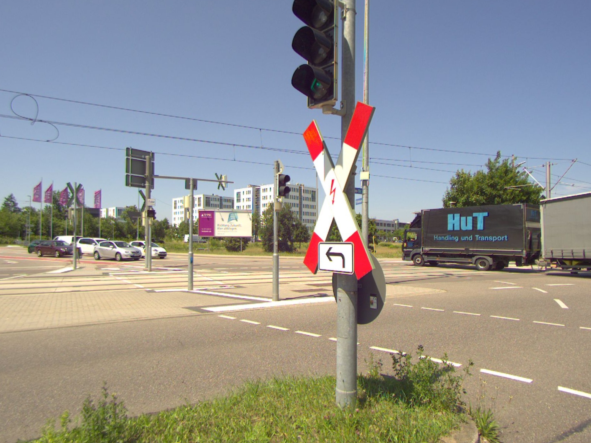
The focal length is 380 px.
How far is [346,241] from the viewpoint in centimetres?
287

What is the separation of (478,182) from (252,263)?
2777cm

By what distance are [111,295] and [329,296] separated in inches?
232

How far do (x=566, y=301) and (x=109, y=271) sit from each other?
55.9 feet

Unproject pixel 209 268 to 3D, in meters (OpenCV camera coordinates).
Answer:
(-4.62, 2.40, 19.93)

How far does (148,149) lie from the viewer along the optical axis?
2169 centimetres

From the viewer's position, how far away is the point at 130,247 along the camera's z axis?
27577 millimetres

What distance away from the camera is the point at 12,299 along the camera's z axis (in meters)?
9.15

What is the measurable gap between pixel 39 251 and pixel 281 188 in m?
32.8

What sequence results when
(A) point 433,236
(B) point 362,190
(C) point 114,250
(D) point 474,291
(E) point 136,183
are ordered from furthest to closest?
(C) point 114,250
(A) point 433,236
(E) point 136,183
(B) point 362,190
(D) point 474,291

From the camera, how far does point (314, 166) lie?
134 inches

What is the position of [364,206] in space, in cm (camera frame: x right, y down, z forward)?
(241, -51, 1357)

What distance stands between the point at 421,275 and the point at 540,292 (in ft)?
19.9

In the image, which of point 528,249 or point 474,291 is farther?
point 528,249

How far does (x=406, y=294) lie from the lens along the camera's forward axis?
10.5 m

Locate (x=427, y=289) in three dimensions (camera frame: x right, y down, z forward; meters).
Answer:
(3.90, 1.95, 11.46)

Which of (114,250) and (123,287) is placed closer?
(123,287)

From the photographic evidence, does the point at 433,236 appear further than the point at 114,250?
No

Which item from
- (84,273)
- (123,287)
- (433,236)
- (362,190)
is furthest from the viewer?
(433,236)

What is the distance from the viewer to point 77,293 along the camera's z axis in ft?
33.7

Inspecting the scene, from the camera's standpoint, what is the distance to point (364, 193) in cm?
1359

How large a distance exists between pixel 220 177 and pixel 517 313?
2228 cm

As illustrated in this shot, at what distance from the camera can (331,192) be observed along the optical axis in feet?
10.3
